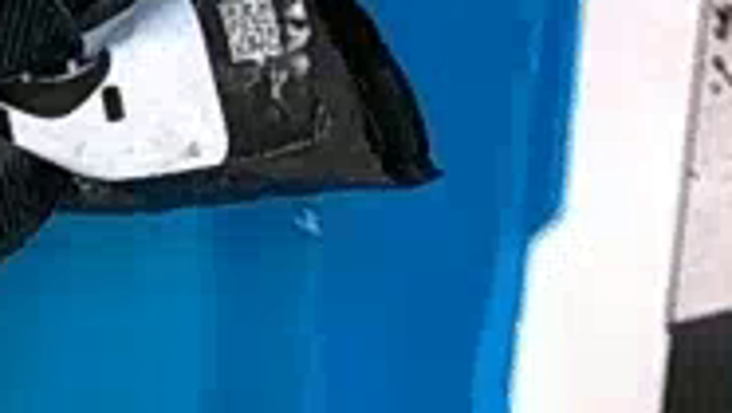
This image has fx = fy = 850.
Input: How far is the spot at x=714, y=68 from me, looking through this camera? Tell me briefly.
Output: 69.2 in, roughly.
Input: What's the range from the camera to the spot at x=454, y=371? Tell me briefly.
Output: Approximately 9.5 in.
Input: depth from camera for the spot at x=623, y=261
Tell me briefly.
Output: It's roughly 15.0 in from the lens.
